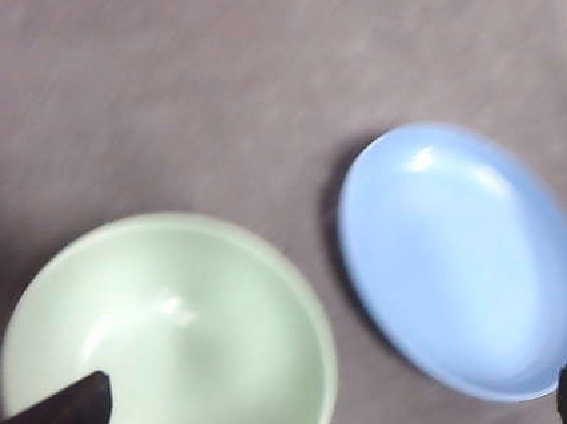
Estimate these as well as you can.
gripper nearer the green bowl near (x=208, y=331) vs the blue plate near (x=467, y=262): the green bowl
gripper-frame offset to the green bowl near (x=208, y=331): left: 2.8 inches, then down: 3.5 inches, then forward: 7.2 inches
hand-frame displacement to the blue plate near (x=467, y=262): right: 3.6 inches, then down: 3.6 inches, then forward: 11.2 inches
